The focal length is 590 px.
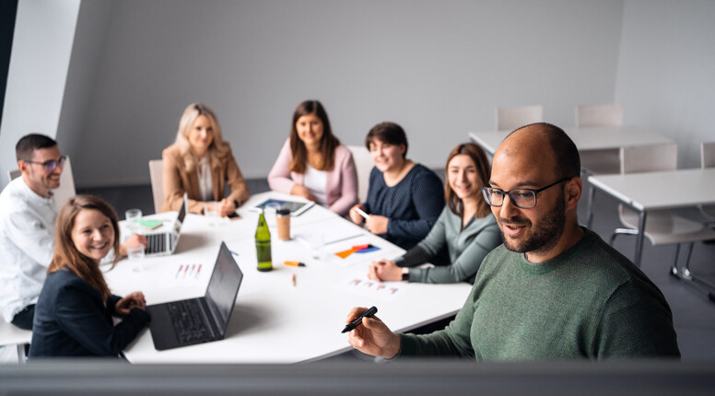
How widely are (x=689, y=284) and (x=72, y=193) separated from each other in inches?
175

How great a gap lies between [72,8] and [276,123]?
293 cm

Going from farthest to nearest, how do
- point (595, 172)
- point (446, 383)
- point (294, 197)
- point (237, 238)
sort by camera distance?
1. point (595, 172)
2. point (294, 197)
3. point (237, 238)
4. point (446, 383)

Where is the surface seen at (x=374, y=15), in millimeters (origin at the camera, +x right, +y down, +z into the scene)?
(198, -2128, 6840)

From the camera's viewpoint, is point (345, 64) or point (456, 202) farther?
point (345, 64)

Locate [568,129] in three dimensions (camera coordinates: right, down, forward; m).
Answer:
(2.21, -0.72, 6.15)

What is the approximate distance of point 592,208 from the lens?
17.7ft

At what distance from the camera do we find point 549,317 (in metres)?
1.33

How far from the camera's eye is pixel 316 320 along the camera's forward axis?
2.36m

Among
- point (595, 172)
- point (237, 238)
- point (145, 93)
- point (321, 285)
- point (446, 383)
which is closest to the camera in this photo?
point (446, 383)

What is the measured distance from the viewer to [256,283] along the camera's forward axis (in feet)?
8.93

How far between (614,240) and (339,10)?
12.7 ft

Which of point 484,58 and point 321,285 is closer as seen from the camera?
point 321,285

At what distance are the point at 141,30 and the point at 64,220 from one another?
4633 millimetres

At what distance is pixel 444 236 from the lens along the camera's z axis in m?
3.04

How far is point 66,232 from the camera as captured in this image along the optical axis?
7.52 feet

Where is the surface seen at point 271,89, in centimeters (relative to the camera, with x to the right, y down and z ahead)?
(-100, -126, 685)

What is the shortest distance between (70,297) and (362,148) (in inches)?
101

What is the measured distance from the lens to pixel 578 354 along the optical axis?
1274 millimetres

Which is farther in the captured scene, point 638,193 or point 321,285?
point 638,193

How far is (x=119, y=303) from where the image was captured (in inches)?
97.0

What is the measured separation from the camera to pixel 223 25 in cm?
654

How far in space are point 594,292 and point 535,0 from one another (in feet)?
21.9
